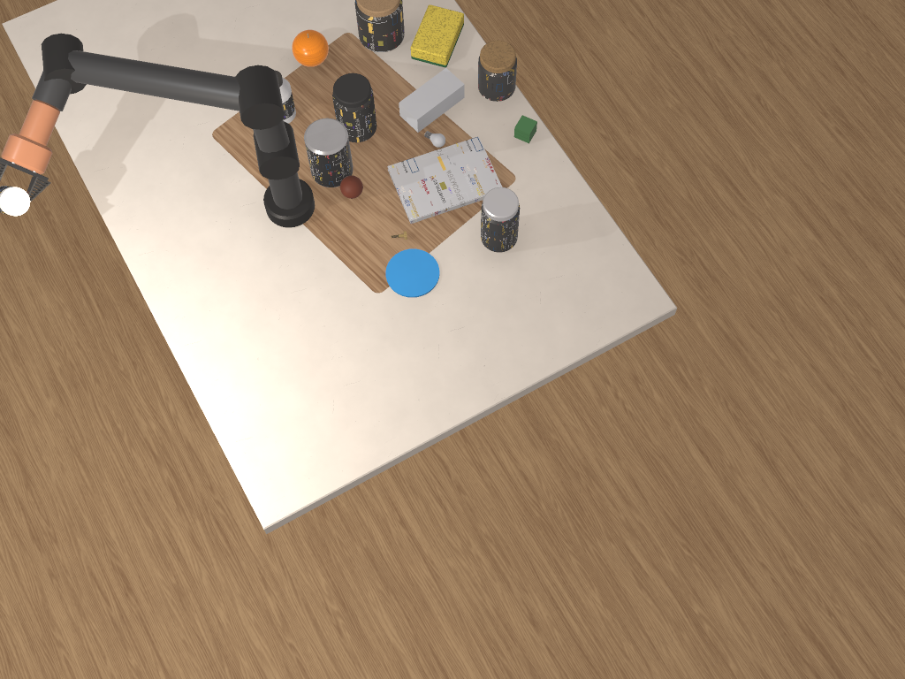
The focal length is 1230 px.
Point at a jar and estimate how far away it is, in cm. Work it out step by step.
Position in the image: (497, 71)
Edges: (497, 41), (497, 101)
Span in the image = 101 - 41 = 60 px
Real span ~ 10.7 cm
Distance from the camera = focal length * real span / span in the image = 1230 * 10.7 / 60 = 219.3 cm
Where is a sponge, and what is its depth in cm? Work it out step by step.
Position in the image: (437, 35)
Edges: (419, 28), (455, 43)
Span in the image = sqrt((455 - 419)**2 + (43 - 28)**2) = 39 px
Real span ~ 7.3 cm
Distance from the camera = focal length * real span / span in the image = 1230 * 7.3 / 39 = 230.2 cm
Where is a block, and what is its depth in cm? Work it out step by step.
Position in the image: (431, 100)
Edges: (405, 119), (458, 80)
Span in the image = sqrt((458 - 405)**2 + (119 - 80)**2) = 66 px
Real span ~ 12.0 cm
Distance from the camera = focal length * real span / span in the image = 1230 * 12.0 / 66 = 223.6 cm
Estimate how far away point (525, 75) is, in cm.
331.7
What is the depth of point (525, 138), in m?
2.167
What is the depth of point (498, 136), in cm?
218.2
